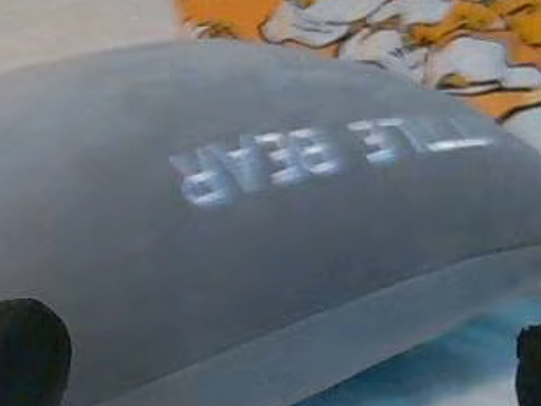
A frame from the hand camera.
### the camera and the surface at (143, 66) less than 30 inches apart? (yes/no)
yes

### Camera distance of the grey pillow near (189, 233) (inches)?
The depth is 9.5 inches.

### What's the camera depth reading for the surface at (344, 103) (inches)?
It's about 11.8 inches away.

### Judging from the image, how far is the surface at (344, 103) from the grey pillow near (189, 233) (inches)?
They're about 3.7 inches apart.

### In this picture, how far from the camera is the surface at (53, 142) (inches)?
Somewhere near 9.8 inches.

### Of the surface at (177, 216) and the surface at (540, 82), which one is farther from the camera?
The surface at (540, 82) is further away.

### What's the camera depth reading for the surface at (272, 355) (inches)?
Estimated at 10.4 inches.

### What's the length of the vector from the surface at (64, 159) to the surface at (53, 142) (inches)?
My estimate is 0.4 inches.

